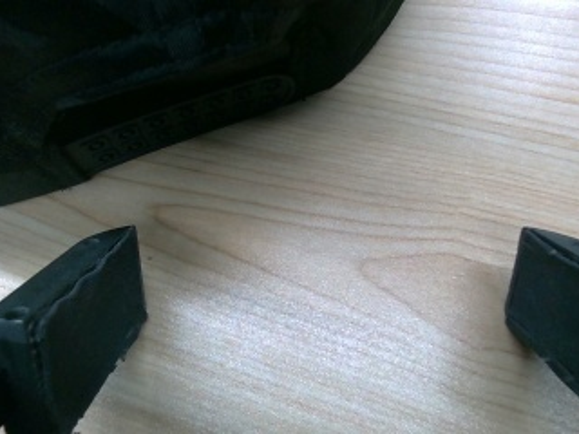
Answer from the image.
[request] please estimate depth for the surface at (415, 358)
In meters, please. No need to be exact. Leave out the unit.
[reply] 0.10
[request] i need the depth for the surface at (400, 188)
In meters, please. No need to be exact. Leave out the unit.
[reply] 0.12
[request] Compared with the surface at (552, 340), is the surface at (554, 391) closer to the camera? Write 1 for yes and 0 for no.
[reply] 0
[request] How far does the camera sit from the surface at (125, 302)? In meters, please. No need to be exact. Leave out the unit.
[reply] 0.08
